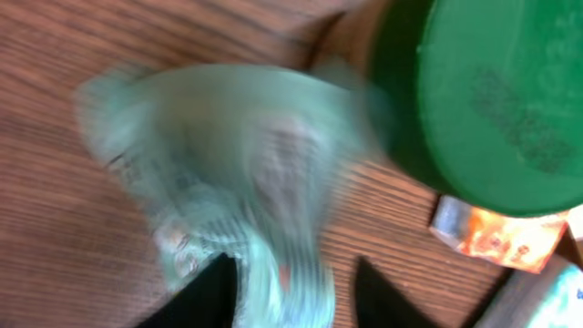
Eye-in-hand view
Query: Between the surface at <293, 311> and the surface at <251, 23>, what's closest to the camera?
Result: The surface at <251, 23>.
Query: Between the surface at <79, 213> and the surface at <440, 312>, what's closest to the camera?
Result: The surface at <79, 213>.
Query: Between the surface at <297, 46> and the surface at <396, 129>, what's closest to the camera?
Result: The surface at <396, 129>.
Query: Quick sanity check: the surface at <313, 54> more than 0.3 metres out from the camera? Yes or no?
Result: No.
